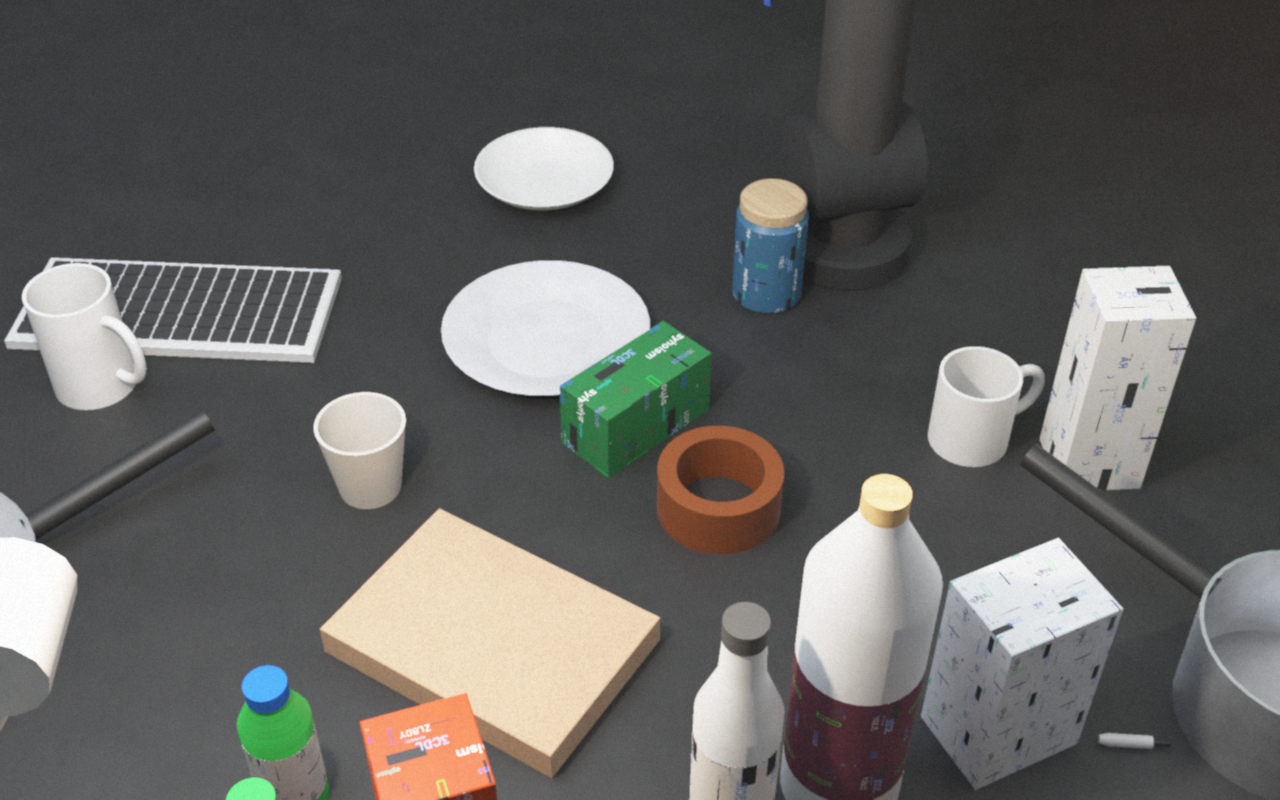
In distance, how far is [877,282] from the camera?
1561 millimetres

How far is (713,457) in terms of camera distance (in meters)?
1.354

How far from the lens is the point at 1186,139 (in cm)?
176.9

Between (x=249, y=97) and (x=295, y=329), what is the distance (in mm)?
464

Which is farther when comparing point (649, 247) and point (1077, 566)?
point (649, 247)

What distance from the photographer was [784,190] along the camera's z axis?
1.484 metres

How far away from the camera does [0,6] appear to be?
1.984 m

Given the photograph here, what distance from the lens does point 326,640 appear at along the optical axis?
1.213 m

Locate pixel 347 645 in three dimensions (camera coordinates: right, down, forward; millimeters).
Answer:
(-228, 191, 1197)

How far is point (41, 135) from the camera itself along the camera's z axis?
5.793 feet

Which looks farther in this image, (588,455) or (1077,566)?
(588,455)

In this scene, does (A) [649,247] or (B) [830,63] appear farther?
(A) [649,247]

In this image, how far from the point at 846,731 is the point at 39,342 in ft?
2.687

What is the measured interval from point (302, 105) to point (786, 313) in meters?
0.665

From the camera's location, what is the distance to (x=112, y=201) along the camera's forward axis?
167.2 cm

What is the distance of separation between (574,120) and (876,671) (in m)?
0.982

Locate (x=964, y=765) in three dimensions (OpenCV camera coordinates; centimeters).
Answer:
(24.1, 27.1, 114.0)
